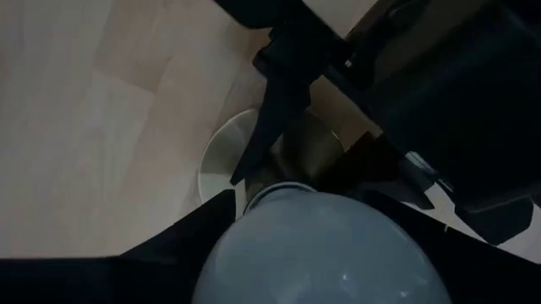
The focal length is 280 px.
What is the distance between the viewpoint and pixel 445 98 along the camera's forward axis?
6.9 centimetres

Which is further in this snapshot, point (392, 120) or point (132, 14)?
point (132, 14)

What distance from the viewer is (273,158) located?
17.6cm

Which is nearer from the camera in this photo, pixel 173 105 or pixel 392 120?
pixel 392 120

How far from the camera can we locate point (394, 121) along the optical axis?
0.076 meters

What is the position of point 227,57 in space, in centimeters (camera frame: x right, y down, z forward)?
(-2.8, -6.2, 18.2)

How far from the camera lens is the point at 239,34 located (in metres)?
0.180

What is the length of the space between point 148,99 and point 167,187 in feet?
0.203

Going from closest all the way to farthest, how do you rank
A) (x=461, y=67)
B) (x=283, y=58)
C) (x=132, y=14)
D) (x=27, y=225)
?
(x=461, y=67)
(x=283, y=58)
(x=132, y=14)
(x=27, y=225)

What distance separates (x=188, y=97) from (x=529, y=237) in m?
0.282

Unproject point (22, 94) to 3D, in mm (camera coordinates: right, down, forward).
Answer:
(-162, -38, 180)

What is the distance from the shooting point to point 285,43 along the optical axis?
12.4 cm

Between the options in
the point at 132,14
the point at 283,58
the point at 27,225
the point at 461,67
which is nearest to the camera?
the point at 461,67

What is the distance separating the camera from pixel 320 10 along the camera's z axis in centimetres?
18.0

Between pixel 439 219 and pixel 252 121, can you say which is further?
pixel 439 219

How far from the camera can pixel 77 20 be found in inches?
6.84

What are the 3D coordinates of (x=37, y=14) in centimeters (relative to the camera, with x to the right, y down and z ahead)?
(-14.5, -8.6, 17.2)

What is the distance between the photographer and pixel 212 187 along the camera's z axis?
193mm

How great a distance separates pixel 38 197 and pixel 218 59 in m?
0.159

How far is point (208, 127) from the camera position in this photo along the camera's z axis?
7.48 inches

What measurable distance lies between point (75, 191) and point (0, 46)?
0.102 meters

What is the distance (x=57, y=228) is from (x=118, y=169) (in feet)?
0.209

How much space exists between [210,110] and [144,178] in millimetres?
67
